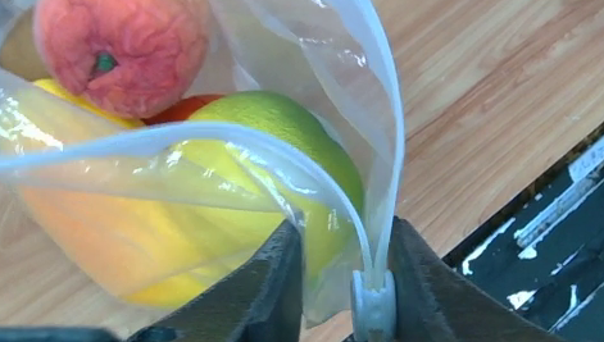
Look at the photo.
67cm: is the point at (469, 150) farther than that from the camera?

No

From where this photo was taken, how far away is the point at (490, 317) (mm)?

82mm

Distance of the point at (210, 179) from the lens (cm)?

16.0cm

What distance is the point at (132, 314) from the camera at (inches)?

12.7in

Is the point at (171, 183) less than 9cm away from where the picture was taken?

No

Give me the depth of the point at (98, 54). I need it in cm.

20.1cm

